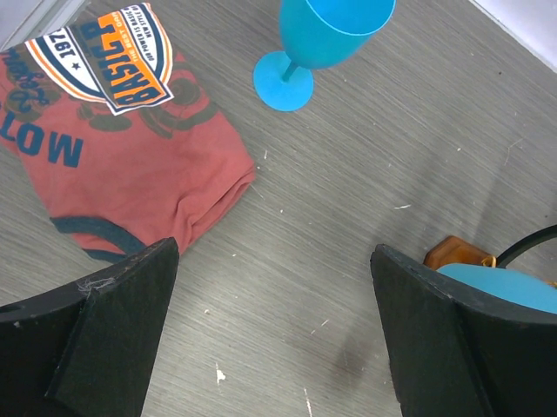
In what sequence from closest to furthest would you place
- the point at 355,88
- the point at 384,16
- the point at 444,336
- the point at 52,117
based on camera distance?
the point at 444,336 < the point at 384,16 < the point at 52,117 < the point at 355,88

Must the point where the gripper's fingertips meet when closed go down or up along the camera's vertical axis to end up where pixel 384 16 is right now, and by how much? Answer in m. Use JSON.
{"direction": "up", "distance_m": 0.167}

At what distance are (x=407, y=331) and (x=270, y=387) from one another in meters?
0.31

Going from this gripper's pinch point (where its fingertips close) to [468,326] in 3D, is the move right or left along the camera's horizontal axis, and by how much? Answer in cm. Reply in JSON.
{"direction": "right", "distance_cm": 4.4}

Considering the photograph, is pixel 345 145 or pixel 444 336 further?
pixel 345 145

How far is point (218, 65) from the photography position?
0.39 m

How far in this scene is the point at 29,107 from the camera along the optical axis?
0.29 m

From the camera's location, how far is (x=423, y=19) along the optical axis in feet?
1.53

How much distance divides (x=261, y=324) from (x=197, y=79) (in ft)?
0.92

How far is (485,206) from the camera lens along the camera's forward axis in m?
0.47

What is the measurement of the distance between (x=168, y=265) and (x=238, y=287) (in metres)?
0.24

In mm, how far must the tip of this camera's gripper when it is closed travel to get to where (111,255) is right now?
228

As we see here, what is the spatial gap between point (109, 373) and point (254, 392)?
316 millimetres

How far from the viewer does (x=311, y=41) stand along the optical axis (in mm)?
266

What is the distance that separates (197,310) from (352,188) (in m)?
0.23

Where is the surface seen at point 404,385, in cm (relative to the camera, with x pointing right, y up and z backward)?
(4.1, -5.7, -11.0)

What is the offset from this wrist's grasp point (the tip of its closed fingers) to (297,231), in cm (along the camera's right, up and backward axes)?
(2.4, -0.8, -24.3)

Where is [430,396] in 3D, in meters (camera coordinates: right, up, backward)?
(0.041, -0.051, -0.092)

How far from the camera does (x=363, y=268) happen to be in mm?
410

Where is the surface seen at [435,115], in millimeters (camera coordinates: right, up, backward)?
(212, 129, -457)

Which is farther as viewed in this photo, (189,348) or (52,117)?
(189,348)

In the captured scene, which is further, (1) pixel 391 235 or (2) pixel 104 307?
(1) pixel 391 235

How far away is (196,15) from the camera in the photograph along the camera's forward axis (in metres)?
0.39

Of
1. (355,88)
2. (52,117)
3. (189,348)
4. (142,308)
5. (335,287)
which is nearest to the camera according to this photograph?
(142,308)

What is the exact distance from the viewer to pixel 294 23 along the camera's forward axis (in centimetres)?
26.4

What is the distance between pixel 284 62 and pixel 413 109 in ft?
0.60

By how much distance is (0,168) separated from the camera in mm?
323
